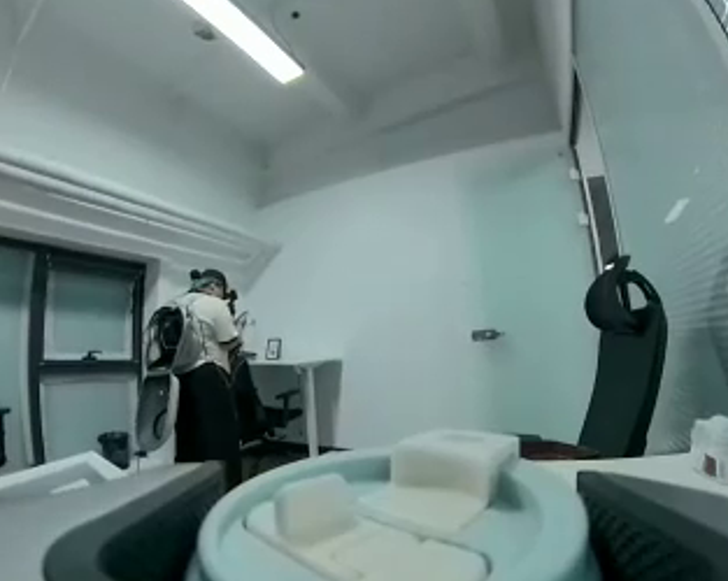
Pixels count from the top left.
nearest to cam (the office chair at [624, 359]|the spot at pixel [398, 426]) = The office chair at [624, 359]
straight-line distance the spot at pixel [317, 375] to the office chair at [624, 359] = 2.7 m
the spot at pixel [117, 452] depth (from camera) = 2.4 m
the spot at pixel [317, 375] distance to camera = 3.1 m
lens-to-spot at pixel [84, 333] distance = 2.5 m
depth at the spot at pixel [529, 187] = 2.4 m
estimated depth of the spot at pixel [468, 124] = 2.7 m
